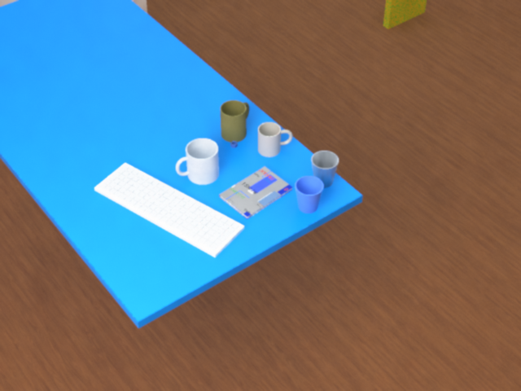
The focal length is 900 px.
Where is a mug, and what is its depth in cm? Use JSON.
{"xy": [271, 138], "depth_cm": 261.2}
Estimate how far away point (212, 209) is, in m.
2.49
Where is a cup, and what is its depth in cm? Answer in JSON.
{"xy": [325, 166], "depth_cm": 258.3}
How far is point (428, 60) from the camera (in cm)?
440.4
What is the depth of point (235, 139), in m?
2.70
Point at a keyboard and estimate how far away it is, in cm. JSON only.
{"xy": [170, 209], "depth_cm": 248.2}
